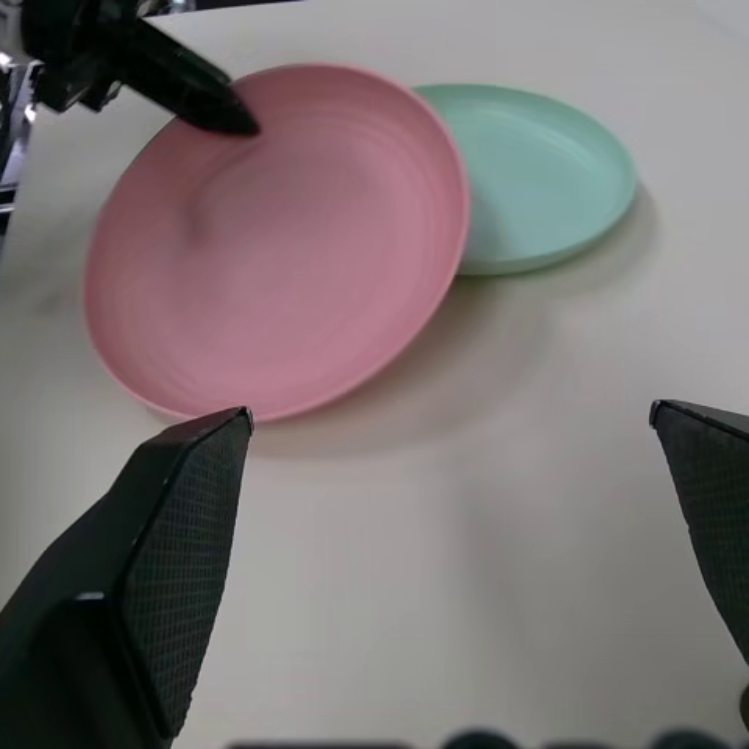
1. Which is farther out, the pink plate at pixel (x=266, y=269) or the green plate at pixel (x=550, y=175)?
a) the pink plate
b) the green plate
b
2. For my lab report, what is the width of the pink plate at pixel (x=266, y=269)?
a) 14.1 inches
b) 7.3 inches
b
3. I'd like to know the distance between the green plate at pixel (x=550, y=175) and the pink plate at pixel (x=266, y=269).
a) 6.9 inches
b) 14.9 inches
a
